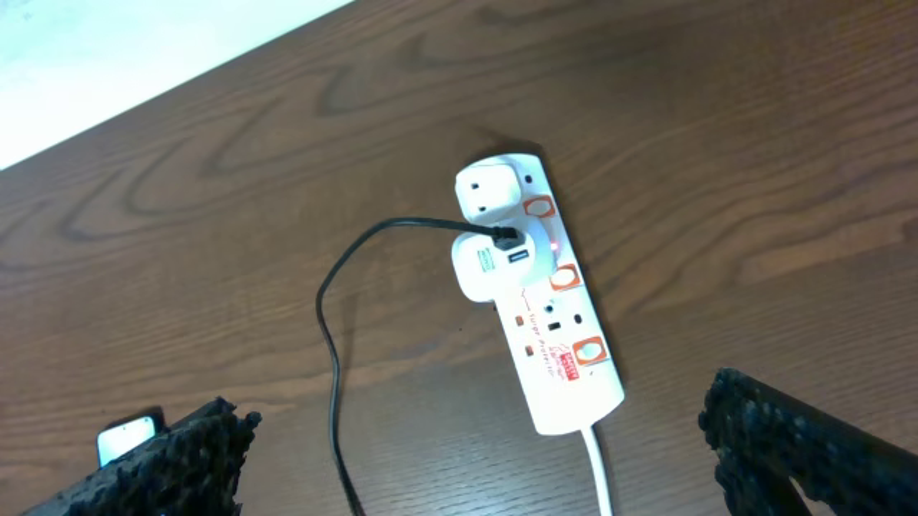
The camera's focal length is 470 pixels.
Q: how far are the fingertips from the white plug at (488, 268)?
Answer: approximately 222 millimeters
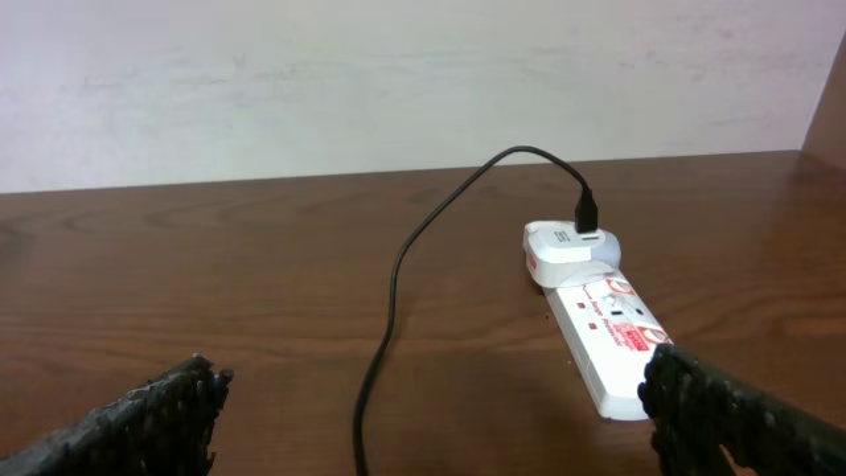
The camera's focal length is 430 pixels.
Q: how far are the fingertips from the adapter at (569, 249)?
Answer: approximately 264 millimeters
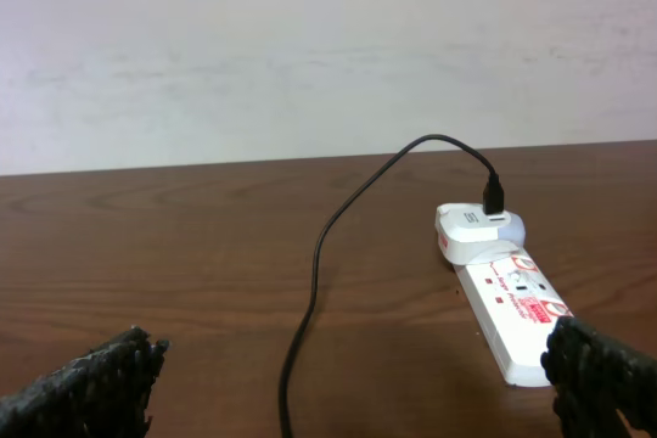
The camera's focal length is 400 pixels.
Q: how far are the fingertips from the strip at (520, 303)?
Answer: approximately 242 millimeters
